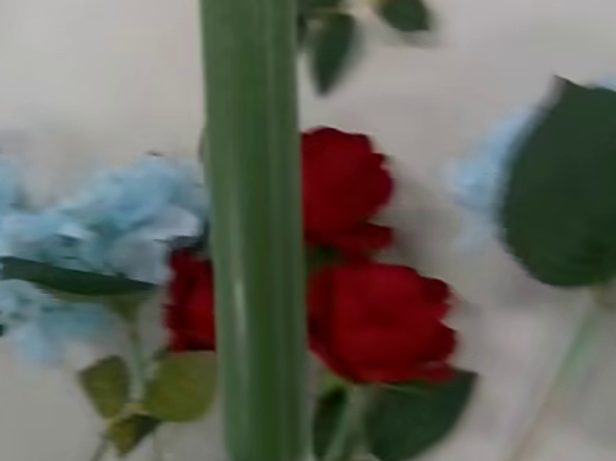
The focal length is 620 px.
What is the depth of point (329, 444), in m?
0.36
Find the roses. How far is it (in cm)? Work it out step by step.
Location: (380, 321)
Endpoints: (382, 263), (382, 383)
Size in the image = 383 - 263 = 120 px
Physical size ≈ 6.1 cm
Distance from the camera = focal length * physical size / size in the image = 620 * 6.1 / 120 = 31.5 cm
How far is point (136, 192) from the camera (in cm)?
36.2
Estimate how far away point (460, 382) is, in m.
0.35
